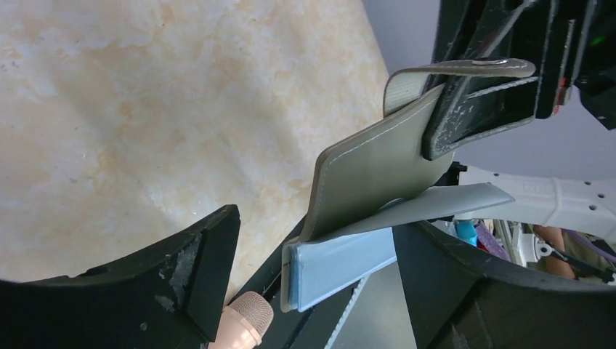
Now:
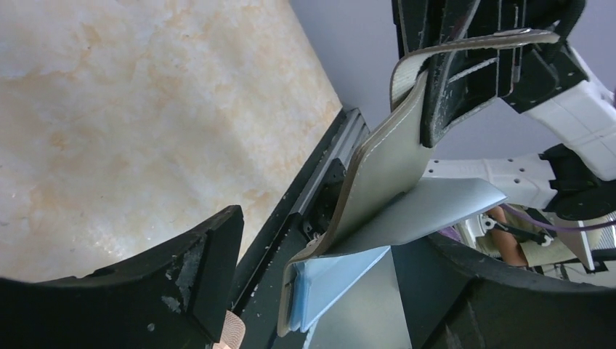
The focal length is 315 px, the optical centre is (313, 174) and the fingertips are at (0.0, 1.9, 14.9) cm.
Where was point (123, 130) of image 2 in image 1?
[184, 106]
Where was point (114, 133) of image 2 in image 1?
[176, 108]
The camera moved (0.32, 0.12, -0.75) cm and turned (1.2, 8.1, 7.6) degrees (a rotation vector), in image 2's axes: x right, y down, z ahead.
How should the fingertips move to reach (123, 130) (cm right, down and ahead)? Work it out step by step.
In image 1: (184, 106)
Lens distortion: small
With the camera's turn undone = (184, 106) rotated by (-1.2, -8.1, -7.6) degrees = (121, 130)
Shift in x = 121 − 123 = -2 px, too small to triangulate
Depth ≈ 29.9 cm
Right of the camera ≈ -18.2 cm
Down from the camera ≈ -4.2 cm
From the fingertips = (right, down, depth) − fingertips = (-18.2, -4.2, 29.9) − (0.0, 1.9, 14.9) = (-18.2, -6.1, 15.0) cm
Would closing now pinch that exact spot? no
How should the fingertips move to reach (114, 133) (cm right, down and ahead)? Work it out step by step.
In image 1: (176, 108)
Lens distortion: small
With the camera's turn undone = (176, 108) rotated by (-1.2, -8.1, -7.6) degrees = (112, 133)
Shift in x = 112 − 114 = -2 px, too small to triangulate
Depth ≈ 29.1 cm
Right of the camera ≈ -18.6 cm
Down from the camera ≈ -3.8 cm
From the fingertips = (right, down, depth) − fingertips = (-18.6, -3.8, 29.1) − (0.0, 1.9, 14.9) = (-18.6, -5.7, 14.2) cm
Would closing now pinch that exact spot? no
